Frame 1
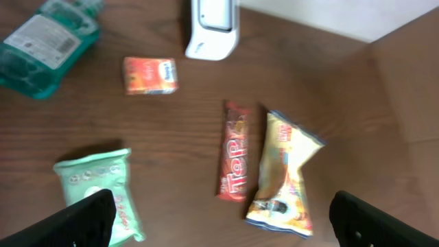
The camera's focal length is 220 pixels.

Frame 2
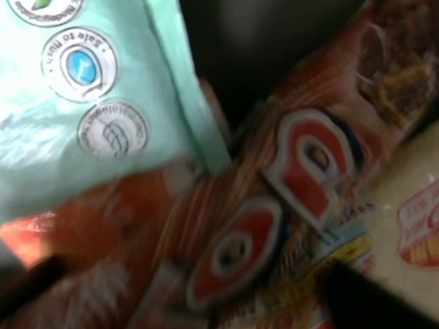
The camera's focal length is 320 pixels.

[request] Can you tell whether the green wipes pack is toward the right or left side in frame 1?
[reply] Left
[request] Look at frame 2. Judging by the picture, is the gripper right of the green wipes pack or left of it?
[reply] Right
